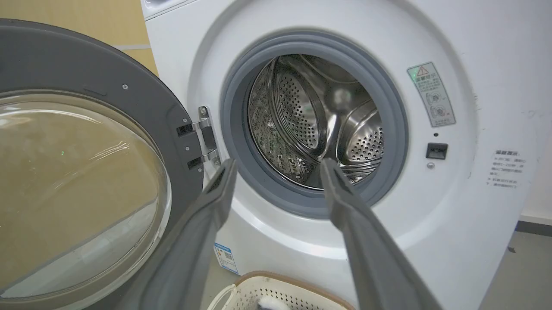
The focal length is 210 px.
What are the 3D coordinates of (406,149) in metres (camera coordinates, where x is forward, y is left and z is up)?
(0.291, -0.182, 0.006)

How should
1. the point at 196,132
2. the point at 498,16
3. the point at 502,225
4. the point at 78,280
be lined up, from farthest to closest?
the point at 196,132
the point at 78,280
the point at 502,225
the point at 498,16

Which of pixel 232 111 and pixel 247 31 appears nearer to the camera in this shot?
pixel 247 31

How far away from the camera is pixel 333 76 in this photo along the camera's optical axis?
0.638 m

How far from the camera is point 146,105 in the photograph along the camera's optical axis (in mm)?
357

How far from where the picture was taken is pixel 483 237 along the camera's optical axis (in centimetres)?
26.9

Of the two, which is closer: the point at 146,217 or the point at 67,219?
the point at 67,219

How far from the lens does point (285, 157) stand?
29.49 inches

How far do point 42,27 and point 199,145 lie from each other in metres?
0.280

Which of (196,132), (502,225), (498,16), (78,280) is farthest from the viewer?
(196,132)

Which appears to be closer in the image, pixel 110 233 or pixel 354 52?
pixel 354 52

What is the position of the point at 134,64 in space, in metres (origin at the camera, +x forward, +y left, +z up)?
(0.329, 0.222, 0.142)

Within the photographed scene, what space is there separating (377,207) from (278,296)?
343 mm

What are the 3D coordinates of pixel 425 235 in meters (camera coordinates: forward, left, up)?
(0.308, -0.223, -0.121)

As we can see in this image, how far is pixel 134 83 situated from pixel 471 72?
17.65 inches

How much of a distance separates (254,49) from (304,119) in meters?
0.440

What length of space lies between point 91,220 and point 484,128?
0.536 metres

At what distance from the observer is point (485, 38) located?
19.7 cm

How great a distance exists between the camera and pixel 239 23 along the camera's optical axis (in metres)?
0.334

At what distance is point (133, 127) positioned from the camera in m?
0.342

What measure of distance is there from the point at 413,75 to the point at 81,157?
456mm

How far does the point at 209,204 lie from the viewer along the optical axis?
81mm

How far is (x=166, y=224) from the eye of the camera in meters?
0.404
